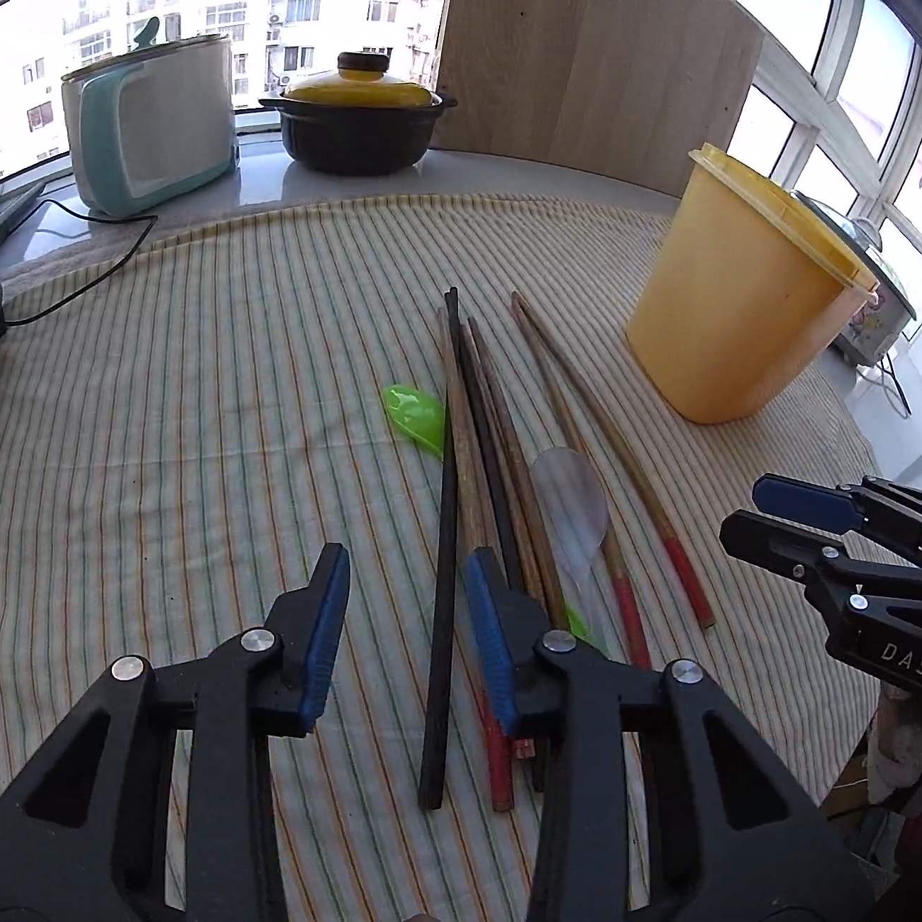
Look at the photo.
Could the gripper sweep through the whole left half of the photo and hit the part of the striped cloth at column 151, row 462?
Yes
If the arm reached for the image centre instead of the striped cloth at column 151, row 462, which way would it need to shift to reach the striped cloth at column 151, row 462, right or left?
Left
